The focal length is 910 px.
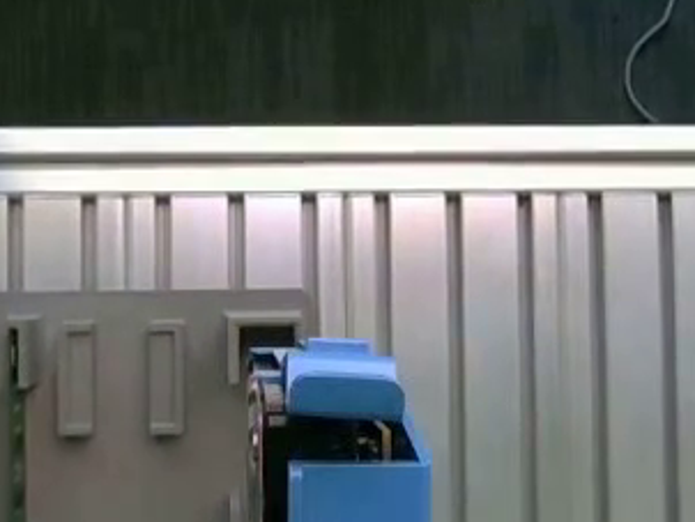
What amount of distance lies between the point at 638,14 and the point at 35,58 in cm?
89.2

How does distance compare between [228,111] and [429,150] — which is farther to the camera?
[228,111]

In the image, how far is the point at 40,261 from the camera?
477mm

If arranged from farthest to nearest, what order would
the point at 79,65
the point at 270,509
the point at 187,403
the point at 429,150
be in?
the point at 79,65 → the point at 429,150 → the point at 187,403 → the point at 270,509

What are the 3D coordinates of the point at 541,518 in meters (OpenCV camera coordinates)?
(0.106, 0.141, 0.507)

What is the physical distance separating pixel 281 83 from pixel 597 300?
882mm

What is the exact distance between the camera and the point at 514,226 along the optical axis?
0.513 meters

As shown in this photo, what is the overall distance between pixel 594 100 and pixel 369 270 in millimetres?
981

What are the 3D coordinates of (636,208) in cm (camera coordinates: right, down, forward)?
(16.0, -2.9, 52.2)

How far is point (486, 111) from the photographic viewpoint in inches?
53.56

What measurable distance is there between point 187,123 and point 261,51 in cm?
15.0

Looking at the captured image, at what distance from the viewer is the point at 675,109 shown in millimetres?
1400

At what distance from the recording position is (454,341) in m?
0.508

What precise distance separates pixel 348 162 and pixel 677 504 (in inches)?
10.35

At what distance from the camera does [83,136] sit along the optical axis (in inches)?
19.04

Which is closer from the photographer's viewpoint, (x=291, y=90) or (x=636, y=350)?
(x=636, y=350)

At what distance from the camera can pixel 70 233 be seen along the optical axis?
0.480m

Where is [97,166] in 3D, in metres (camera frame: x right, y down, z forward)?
(-0.136, -0.051, 0.487)

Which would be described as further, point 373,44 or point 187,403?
point 373,44

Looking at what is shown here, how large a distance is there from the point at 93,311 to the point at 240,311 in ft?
0.255

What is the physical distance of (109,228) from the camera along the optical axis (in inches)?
19.01

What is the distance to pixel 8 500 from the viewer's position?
0.457m

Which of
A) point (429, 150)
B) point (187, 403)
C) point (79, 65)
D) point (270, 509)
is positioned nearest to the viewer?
point (270, 509)
